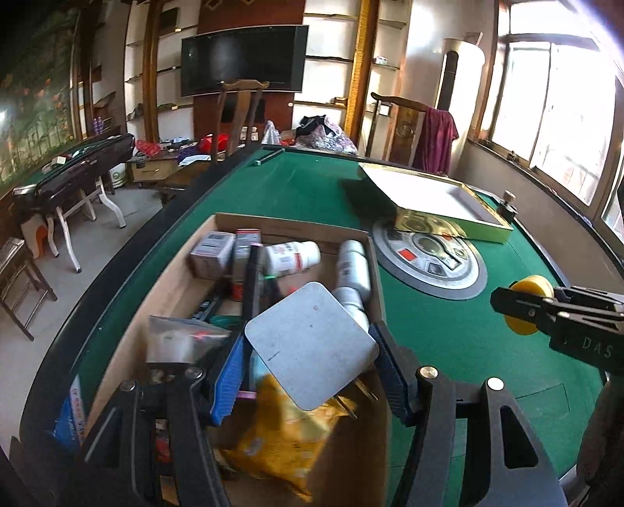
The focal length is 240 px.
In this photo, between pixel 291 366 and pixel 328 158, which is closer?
pixel 291 366

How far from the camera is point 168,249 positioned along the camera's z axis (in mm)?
287

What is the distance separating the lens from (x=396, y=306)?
0.841ft

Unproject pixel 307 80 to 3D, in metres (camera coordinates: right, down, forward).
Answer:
(-0.034, -1.658, 1.729)

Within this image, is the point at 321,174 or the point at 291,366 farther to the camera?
the point at 321,174

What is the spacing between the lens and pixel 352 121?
6.262 ft

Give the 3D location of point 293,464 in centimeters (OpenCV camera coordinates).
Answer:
(-1.0, 11.8, 10.3)

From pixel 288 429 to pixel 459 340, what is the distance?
209 mm

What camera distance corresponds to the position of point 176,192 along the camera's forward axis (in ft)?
3.41

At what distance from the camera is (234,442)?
0.13 m

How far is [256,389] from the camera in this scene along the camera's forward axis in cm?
14.5

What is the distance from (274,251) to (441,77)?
2.12 metres

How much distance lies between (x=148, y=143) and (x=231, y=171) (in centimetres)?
242.8

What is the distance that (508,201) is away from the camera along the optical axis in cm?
44.7

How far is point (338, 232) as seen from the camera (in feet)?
0.95

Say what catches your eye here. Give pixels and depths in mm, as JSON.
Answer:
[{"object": "grey plug", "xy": [312, 343], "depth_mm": 99}, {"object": "cardboard box", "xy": [178, 281], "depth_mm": 224}]

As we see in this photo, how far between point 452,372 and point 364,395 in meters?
0.10

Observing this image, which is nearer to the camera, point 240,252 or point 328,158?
point 240,252
